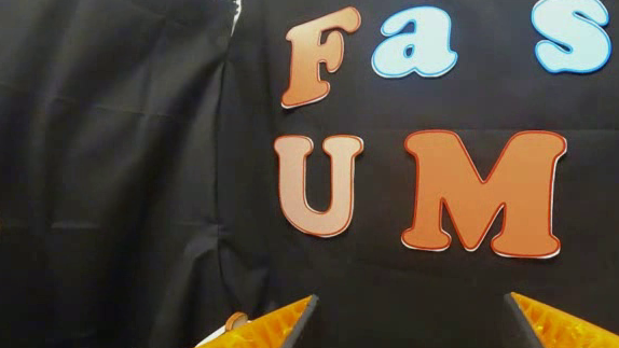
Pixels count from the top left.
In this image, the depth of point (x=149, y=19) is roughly 0.997m.
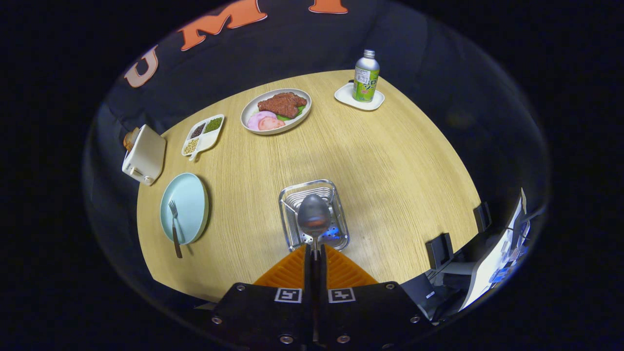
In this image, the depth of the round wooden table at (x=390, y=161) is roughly 0.315m.
